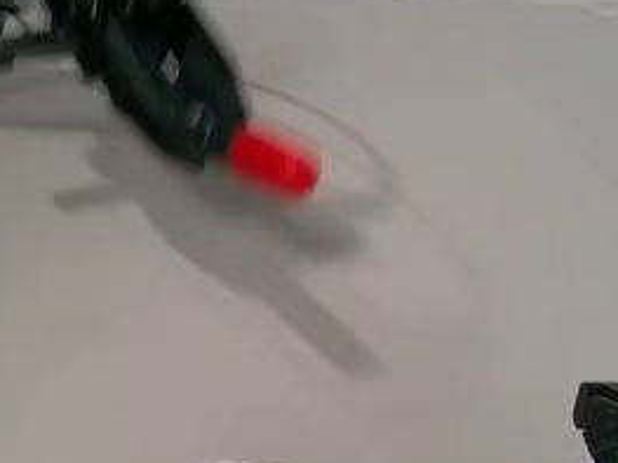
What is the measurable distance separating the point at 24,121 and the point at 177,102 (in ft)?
0.406

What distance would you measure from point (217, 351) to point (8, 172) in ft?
0.432

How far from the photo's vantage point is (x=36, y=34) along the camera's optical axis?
0.360m

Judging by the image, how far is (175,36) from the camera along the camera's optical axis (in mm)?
338

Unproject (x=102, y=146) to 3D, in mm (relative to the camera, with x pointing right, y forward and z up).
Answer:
(-92, 409, 38)

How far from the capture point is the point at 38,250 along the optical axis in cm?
34.1

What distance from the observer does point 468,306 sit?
36.6cm

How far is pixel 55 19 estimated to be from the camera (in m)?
0.341

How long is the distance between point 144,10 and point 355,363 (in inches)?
5.69

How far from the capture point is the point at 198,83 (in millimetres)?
330

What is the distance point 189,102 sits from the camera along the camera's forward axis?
325mm

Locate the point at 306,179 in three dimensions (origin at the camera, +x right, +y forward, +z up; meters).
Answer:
(-0.002, 0.334, 0.018)

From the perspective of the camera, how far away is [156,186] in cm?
39.1

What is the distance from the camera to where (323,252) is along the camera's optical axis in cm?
37.7

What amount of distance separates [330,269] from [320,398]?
74 mm

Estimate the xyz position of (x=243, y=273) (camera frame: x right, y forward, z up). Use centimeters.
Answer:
(-2.6, 35.4, -1.6)
